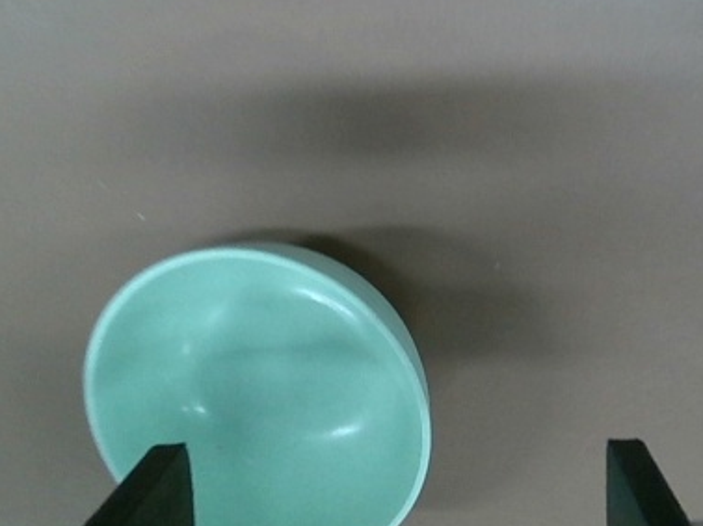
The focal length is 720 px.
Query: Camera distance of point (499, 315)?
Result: 28.9 centimeters
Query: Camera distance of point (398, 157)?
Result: 27.8 centimeters
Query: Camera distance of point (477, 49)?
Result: 25.6 centimeters
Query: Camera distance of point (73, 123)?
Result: 31.0 centimeters
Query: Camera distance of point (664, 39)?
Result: 23.7 centimeters
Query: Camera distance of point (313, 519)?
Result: 30.3 centimeters
